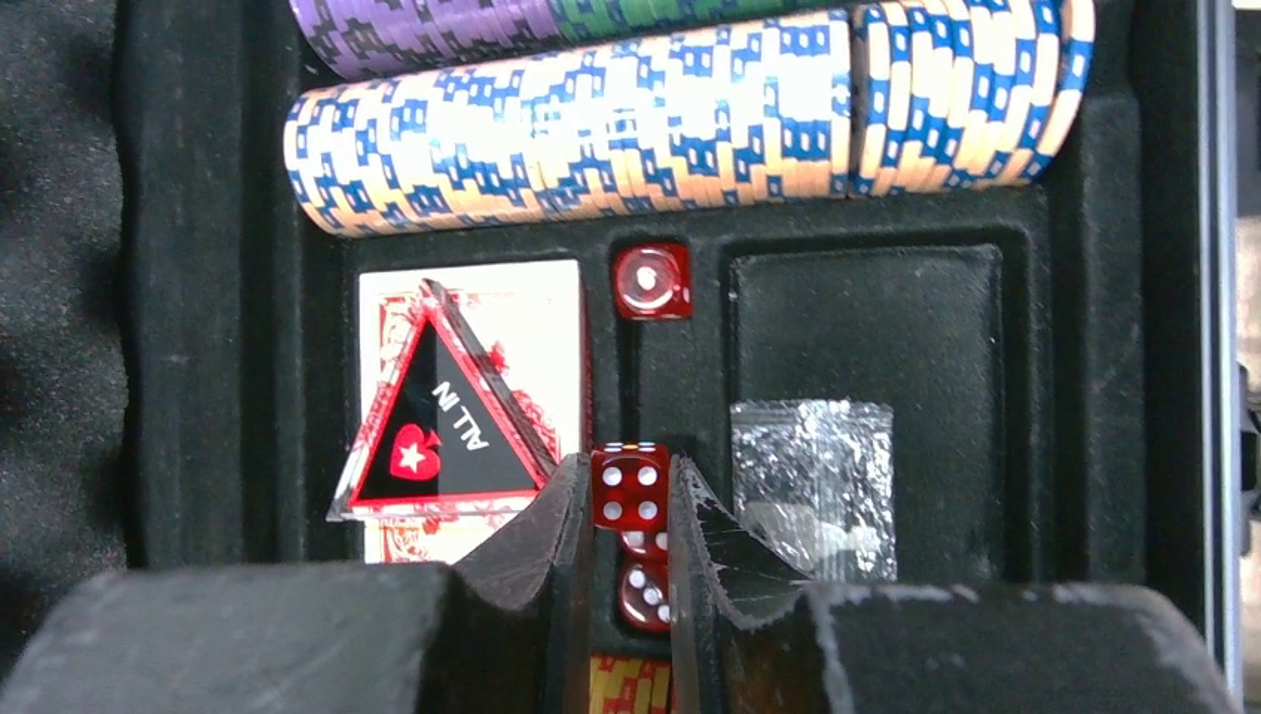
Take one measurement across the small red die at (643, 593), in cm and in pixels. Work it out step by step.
Real span ≈ 1.7 cm
Edge pixels: (643, 563), (643, 629)
Span in pixels = 629 - 563 = 66 px
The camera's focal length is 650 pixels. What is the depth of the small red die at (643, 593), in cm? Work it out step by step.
Distance = focal length * real span / span in pixels = 650 * 1.7 / 66 = 16.7 cm
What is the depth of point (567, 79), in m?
0.141
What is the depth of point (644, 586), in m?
0.159
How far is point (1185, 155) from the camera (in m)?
0.110
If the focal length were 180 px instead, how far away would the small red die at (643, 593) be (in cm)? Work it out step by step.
Distance = focal length * real span / span in pixels = 180 * 1.7 / 66 = 4.6 cm
